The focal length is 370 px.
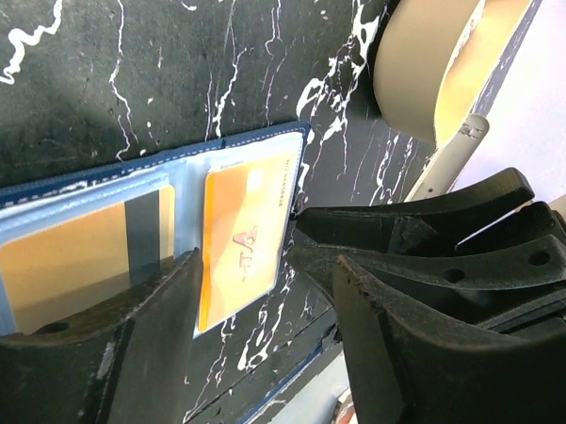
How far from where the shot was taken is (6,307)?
0.094 metres

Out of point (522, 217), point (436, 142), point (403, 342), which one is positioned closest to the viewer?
point (403, 342)

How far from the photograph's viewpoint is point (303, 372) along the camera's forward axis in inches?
15.95

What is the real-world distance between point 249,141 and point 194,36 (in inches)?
1.86

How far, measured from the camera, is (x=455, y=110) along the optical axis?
0.261 meters

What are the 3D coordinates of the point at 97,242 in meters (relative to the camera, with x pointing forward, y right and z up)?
(0.108, -0.055, -0.009)

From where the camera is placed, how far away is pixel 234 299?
0.619 feet

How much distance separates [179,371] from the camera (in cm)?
11.9

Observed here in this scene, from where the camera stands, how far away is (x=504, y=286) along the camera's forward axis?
0.152m

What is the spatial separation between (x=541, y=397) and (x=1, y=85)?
0.365ft

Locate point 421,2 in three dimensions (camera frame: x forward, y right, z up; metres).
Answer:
(0.189, 0.070, 0.107)

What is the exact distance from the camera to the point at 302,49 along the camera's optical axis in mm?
159

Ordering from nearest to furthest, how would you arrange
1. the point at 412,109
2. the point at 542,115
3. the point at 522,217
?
1. the point at 522,217
2. the point at 412,109
3. the point at 542,115

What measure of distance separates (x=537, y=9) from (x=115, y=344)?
680mm

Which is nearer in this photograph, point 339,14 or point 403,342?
point 403,342

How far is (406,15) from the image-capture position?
19.3cm

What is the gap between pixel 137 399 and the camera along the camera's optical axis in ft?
0.267

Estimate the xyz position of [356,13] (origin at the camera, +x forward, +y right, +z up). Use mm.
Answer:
(179, 36, 96)

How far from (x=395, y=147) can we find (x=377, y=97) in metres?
0.097

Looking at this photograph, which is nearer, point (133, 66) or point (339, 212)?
point (133, 66)

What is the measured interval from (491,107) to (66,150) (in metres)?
0.649
